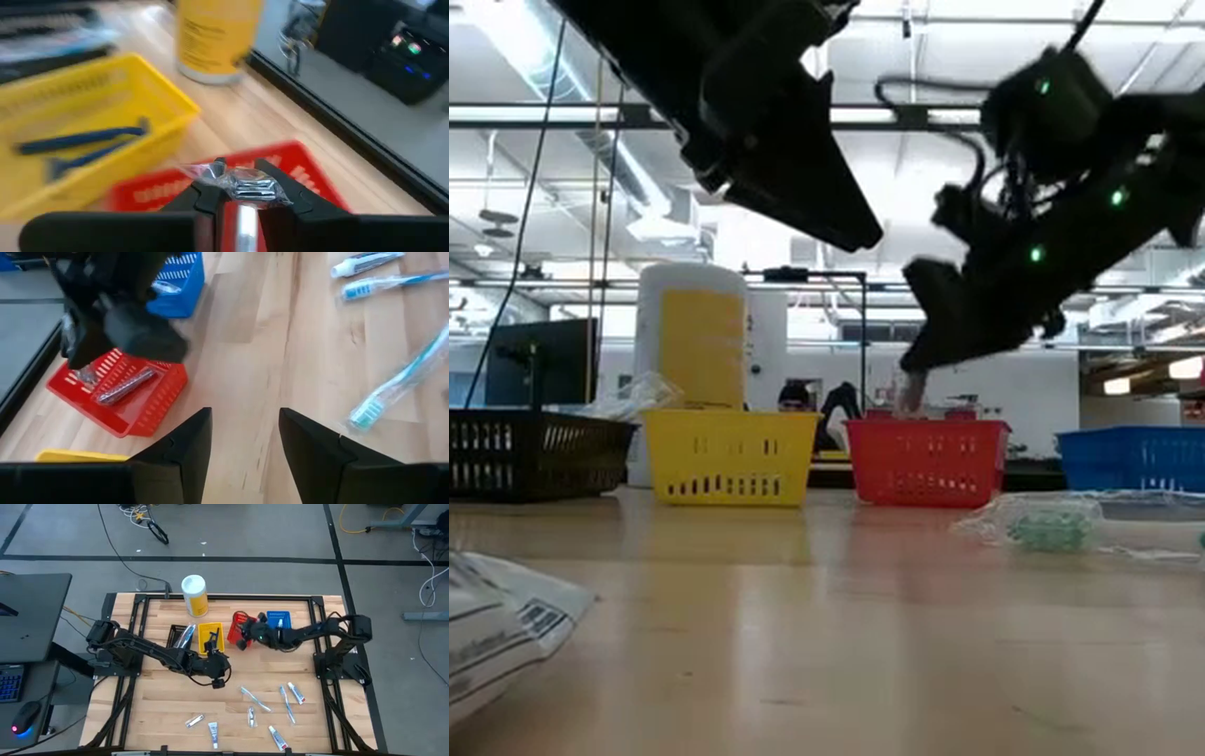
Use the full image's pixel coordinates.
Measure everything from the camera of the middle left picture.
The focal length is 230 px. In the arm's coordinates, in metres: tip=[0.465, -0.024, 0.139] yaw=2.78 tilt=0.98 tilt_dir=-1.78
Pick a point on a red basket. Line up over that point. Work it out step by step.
Red basket: at (151, 403)
Where the gripper would land: (268, 479)
Gap right in the picture ~ -0.111 m
Gap up in the picture ~ 0.070 m
Picture right, in the arm's axes = (cos(yaw), sin(yaw)) = (cos(2.78), sin(2.78)) = (-0.935, 0.354)
Picture up, in the arm's axes = (-sin(yaw), cos(yaw)) = (-0.354, -0.935)
Move = gap right * picture right + gap up * picture up = -0.111 * (-0.935, 0.354) + 0.070 * (-0.354, -0.935) = (0.079, -0.105) m
New position = tip + move = (0.465, -0.024) + (0.079, -0.105) = (0.544, -0.129) m
Length of the move = sqrt(0.079**2 + (-0.105)**2) = 0.131 m
Already lined up (within 0.02 m)? 0.131 >= 0.02, so no
